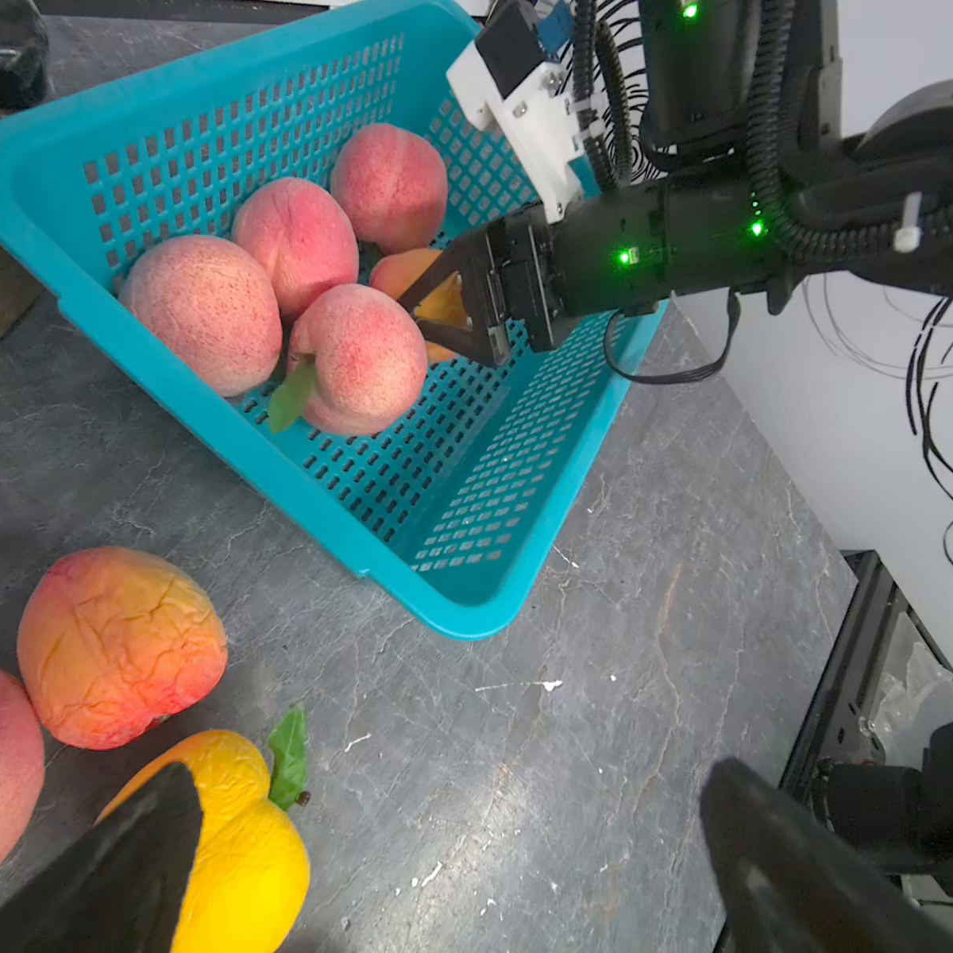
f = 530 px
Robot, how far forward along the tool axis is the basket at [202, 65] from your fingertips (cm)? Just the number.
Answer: 24.0
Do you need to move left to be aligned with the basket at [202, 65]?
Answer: yes
